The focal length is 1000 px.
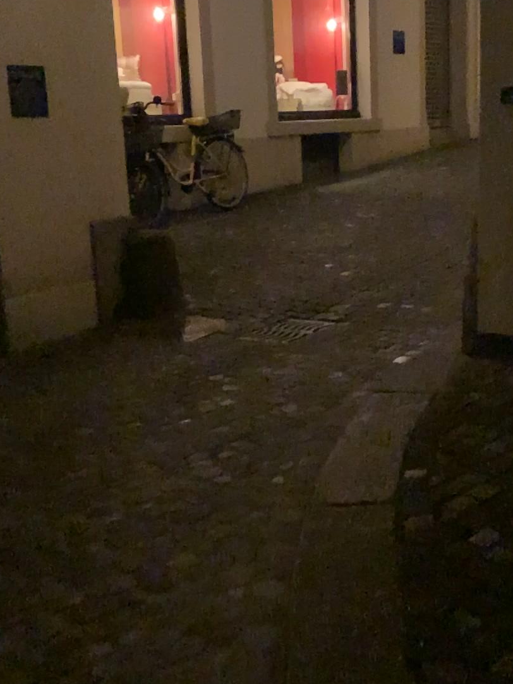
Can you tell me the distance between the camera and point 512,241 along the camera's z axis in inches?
173

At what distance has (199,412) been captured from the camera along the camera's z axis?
437cm

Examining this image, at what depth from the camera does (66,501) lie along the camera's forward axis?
3.51 meters

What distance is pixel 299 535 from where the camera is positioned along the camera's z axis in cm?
303

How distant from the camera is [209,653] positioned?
2493 millimetres

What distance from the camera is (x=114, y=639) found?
2583 mm

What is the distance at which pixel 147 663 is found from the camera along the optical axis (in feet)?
8.09

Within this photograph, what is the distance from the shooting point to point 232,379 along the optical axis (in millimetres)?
4814

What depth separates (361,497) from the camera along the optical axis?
317 cm
